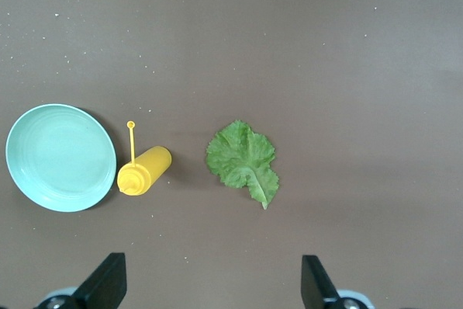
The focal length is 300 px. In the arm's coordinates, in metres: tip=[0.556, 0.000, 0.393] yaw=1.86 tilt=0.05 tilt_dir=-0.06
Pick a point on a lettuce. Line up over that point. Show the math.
Lettuce: at (240, 154)
Going straight down, the gripper lands at: (231, 151)
Error right in the picture ≈ 0.016 m
Error up in the picture ≈ -0.007 m
Picture right, in the arm's axes = (cos(yaw), sin(yaw)) = (cos(1.86), sin(1.86)) = (-0.285, 0.958)
Picture up, in the arm's axes = (-sin(yaw), cos(yaw)) = (-0.958, -0.285)
Move = error right × picture right + error up × picture up = 0.016 × (-0.285, 0.958) + (-0.007) × (-0.958, -0.285) = (0.002, 0.017) m
Target = tip + move = (0.556, 0.000) + (0.002, 0.017) = (0.558, 0.017) m
Length of the move = √(0.002² + 0.017²) = 0.017 m
Lined up before the move (within 0.02 m)? 0.017 < 0.02, so yes
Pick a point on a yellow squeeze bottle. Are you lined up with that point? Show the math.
Yellow squeeze bottle: at (138, 175)
Going straight down, the gripper lands at: (231, 151)
Error right in the picture ≈ -0.125 m
Error up in the picture ≈ -0.009 m
Picture right, in the arm's axes = (cos(yaw), sin(yaw)) = (cos(1.86), sin(1.86)) = (-0.285, 0.958)
Picture up, in the arm's axes = (-sin(yaw), cos(yaw)) = (-0.958, -0.285)
Move = error right × picture right + error up × picture up = -0.125 × (-0.285, 0.958) + (-0.009) × (-0.958, -0.285) = (0.044, -0.117) m
Target = tip + move = (0.556, 0.000) + (0.044, -0.117) = (0.600, -0.117) m
Length of the move = √(0.044² + (-0.117)²) = 0.125 m
Lined up (within 0.02 m)? 0.125 ≥ 0.02, so no
